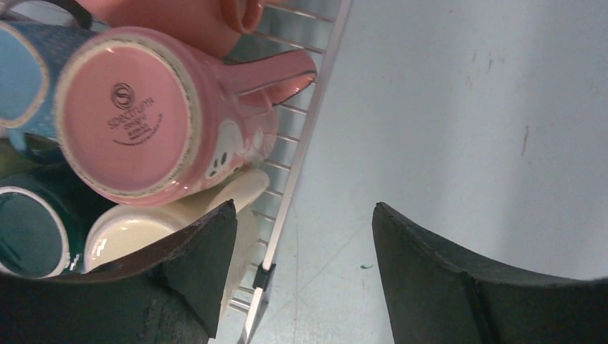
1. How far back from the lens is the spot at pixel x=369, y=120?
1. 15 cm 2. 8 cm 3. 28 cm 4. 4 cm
3. 28 cm
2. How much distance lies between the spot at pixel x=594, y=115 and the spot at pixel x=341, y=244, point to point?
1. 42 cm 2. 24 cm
2. 24 cm
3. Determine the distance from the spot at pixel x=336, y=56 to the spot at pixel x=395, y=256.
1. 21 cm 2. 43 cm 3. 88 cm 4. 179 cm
1. 21 cm
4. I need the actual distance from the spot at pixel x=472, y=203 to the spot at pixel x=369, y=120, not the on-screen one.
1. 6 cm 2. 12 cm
2. 12 cm
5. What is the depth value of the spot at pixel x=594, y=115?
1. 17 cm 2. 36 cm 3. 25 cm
3. 25 cm
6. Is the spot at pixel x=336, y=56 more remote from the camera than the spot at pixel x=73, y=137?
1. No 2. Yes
2. Yes
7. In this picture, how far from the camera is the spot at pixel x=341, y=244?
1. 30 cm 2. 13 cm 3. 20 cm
1. 30 cm
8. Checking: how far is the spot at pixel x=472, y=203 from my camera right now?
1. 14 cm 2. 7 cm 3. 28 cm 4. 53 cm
3. 28 cm
